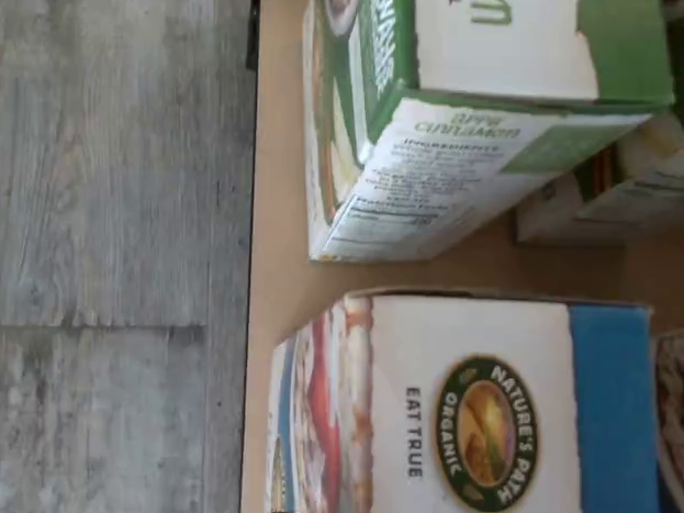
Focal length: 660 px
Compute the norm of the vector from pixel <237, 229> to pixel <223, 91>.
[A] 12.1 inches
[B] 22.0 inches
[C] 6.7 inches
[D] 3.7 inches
[D] 3.7 inches
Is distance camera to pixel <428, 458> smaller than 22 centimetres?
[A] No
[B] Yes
[B] Yes
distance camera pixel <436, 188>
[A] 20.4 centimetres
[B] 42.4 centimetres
[A] 20.4 centimetres
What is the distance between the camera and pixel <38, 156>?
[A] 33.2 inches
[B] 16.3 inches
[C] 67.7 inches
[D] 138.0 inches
[B] 16.3 inches
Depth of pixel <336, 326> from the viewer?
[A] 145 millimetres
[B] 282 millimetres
[A] 145 millimetres
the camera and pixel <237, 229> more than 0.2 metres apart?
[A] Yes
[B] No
[A] Yes
